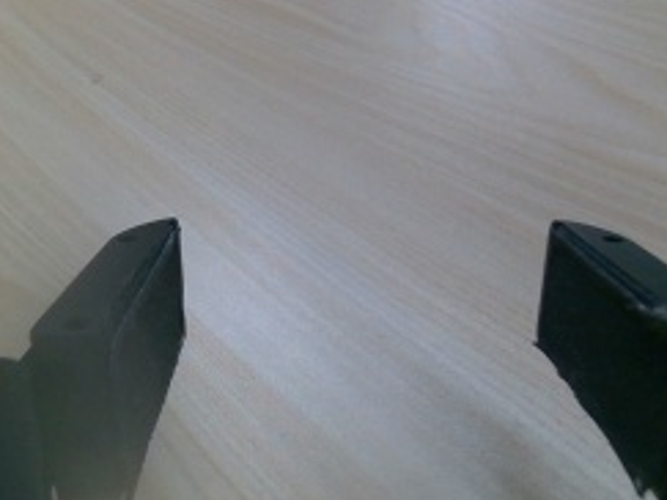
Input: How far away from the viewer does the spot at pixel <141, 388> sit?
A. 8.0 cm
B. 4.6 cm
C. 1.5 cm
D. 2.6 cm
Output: A. 8.0 cm
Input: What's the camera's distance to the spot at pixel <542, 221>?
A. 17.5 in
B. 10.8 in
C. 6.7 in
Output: C. 6.7 in
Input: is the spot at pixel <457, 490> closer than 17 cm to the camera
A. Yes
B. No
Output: A. Yes
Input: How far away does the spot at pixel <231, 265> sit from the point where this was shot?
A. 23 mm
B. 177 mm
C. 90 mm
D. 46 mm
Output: B. 177 mm
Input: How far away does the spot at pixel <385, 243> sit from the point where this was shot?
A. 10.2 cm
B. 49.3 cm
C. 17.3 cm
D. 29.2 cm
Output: C. 17.3 cm
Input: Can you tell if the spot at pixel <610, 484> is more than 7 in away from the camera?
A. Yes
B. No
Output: B. No
